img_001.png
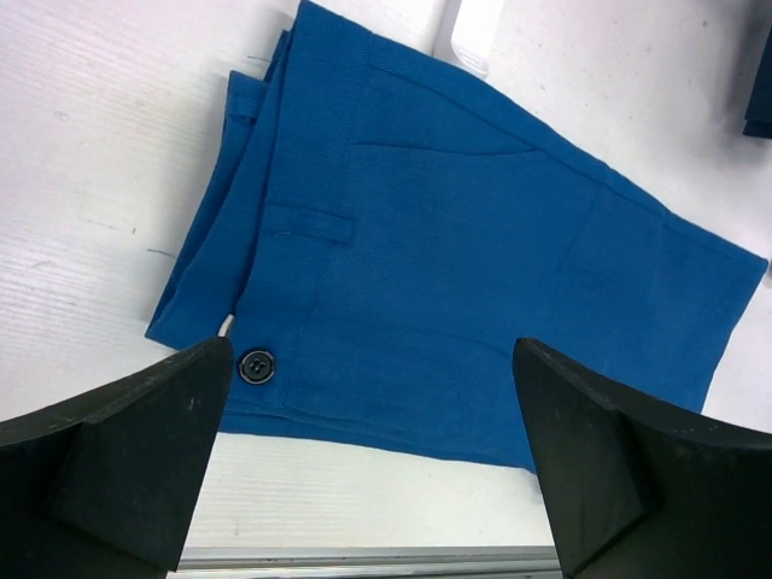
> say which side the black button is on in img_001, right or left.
Left
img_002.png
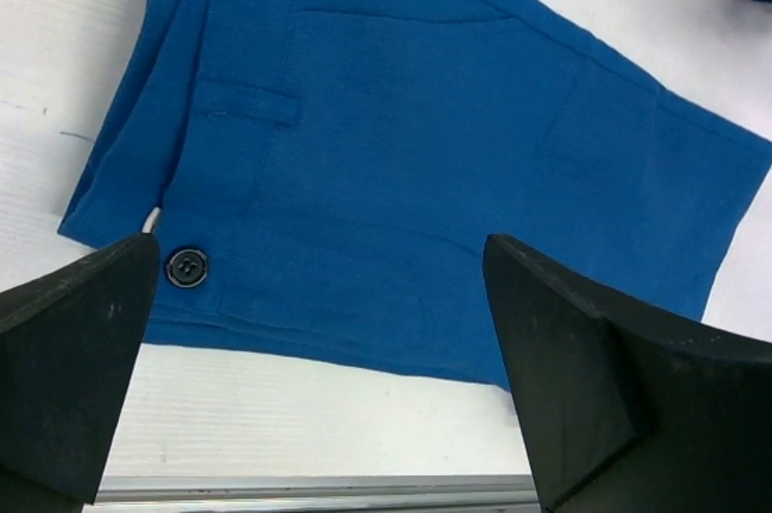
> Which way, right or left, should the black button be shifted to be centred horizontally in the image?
Right
